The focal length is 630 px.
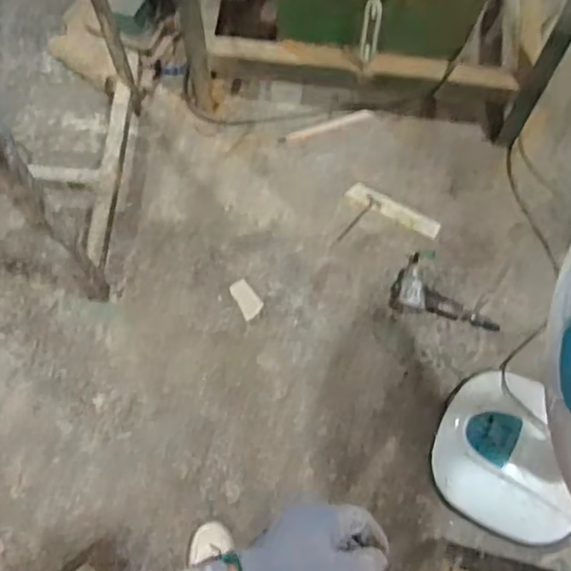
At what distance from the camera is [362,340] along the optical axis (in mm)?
1490

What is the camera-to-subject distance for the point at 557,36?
4.523ft

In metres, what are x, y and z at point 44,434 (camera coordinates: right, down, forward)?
(-0.549, 0.349, 1.415)

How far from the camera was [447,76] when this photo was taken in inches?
60.75

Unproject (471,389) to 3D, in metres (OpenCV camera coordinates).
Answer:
(0.432, 0.250, 1.451)

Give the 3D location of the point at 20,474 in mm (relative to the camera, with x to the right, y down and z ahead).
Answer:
(-594, 431, 1377)

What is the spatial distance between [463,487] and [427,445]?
11.6 cm

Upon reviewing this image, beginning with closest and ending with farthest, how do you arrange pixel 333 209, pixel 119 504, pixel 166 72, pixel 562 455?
pixel 562 455 < pixel 119 504 < pixel 333 209 < pixel 166 72

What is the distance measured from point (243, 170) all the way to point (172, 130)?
22.7cm

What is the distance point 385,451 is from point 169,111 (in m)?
1.06

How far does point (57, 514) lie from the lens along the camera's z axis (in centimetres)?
134.4

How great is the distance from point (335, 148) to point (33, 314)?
2.819 feet

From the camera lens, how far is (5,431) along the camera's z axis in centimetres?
142.1

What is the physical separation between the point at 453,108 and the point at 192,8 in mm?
706

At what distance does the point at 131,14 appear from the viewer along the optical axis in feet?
5.91

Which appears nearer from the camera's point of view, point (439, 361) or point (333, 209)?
point (439, 361)

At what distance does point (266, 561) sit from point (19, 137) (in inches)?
63.03

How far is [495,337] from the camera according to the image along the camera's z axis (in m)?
1.50

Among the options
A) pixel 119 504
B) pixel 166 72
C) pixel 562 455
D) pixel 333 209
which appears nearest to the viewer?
pixel 562 455

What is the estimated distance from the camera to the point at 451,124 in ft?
5.48

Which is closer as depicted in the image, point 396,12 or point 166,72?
point 396,12

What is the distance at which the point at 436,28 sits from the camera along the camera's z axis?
1494mm

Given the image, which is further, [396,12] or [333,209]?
[333,209]
